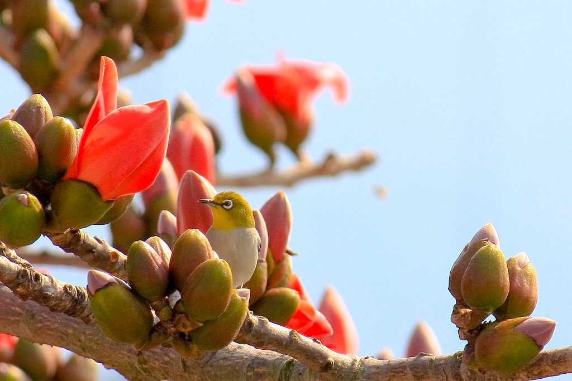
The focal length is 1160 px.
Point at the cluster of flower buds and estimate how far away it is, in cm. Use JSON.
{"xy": [166, 279], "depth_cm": 55.1}
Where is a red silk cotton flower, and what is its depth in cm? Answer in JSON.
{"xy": [120, 141], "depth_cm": 58.3}
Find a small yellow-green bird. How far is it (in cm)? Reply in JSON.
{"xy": [234, 234], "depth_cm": 62.0}
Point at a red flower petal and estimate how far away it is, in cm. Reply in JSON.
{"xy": [98, 106], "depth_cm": 60.5}
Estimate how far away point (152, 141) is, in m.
0.590
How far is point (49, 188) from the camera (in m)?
0.584
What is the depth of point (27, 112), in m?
0.595
